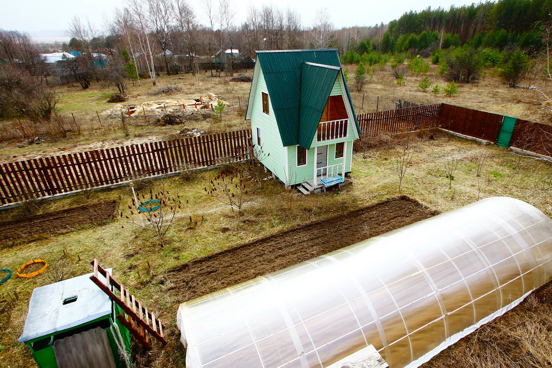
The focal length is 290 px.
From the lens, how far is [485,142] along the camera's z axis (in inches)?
636

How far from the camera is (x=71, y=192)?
12.2 m

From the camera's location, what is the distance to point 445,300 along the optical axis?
16.8 ft

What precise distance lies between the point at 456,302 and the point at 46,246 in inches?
439

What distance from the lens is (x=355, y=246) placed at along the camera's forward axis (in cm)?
633

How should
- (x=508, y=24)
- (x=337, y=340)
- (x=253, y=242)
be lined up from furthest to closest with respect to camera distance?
(x=508, y=24) > (x=253, y=242) > (x=337, y=340)

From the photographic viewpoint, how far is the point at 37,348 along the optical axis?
4575 millimetres

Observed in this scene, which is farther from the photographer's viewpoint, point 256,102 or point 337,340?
point 256,102

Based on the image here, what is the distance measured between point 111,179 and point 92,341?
9428 mm

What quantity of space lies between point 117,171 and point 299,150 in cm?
797

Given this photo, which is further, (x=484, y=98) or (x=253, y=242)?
(x=484, y=98)

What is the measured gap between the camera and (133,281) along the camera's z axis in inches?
300

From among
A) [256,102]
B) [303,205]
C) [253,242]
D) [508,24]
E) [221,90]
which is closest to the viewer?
[253,242]

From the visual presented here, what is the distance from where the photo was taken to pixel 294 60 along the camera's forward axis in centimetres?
1170

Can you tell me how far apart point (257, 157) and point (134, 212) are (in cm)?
606

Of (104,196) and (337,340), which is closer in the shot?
(337,340)

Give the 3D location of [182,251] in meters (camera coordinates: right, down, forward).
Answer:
(-2.76, 2.01, 8.74)

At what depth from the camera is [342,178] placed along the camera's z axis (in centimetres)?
1189

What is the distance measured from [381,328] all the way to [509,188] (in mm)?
10414

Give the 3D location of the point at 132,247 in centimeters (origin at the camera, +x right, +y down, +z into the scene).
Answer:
(-428, 193, 897)

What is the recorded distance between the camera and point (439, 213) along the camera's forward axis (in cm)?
989

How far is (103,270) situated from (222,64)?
2039 inches

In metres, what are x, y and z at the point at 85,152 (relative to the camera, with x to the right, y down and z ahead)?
(-7.32, -1.17, 11.79)
